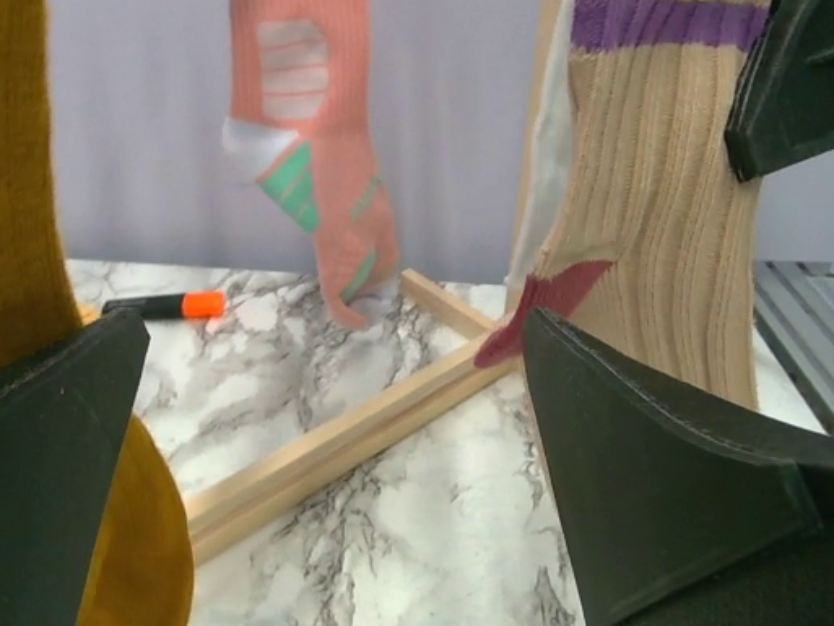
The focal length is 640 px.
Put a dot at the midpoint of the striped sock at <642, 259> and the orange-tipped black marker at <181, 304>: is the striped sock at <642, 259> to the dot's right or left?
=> right
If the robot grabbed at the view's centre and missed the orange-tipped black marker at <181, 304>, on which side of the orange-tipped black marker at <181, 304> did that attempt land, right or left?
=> right
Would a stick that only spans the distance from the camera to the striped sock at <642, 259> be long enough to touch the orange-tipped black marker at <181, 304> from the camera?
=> no
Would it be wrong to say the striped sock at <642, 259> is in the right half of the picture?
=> no
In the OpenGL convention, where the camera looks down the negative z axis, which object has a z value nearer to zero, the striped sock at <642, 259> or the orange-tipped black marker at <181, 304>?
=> the striped sock
